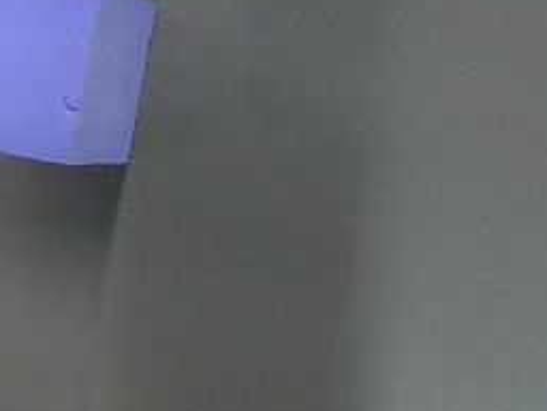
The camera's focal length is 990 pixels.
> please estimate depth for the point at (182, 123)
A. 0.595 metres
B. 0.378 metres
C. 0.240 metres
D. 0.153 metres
B
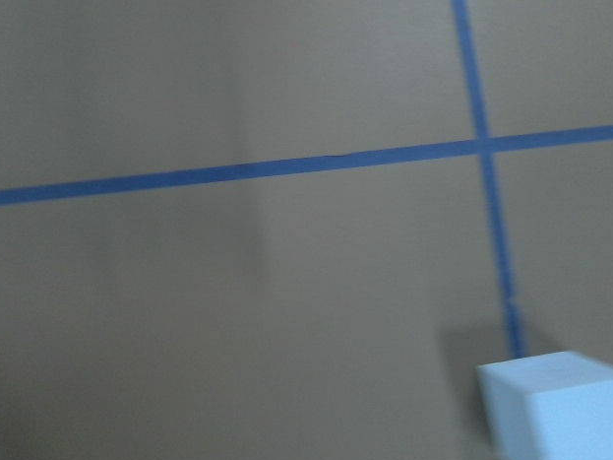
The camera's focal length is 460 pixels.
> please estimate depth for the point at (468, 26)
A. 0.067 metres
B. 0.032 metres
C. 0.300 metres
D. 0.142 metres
C
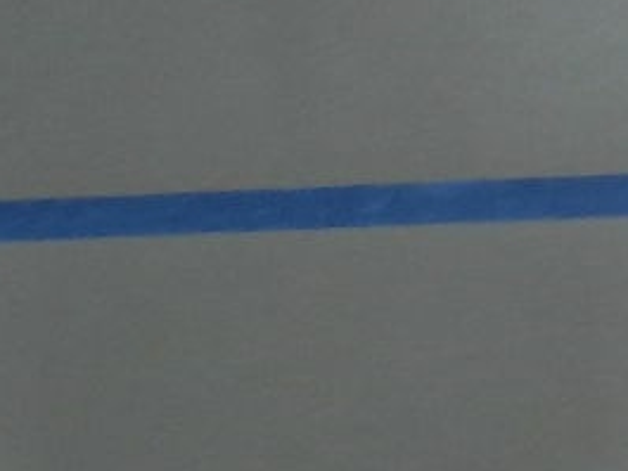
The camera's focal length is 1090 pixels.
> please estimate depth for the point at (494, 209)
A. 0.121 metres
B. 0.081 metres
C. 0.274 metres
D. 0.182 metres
C
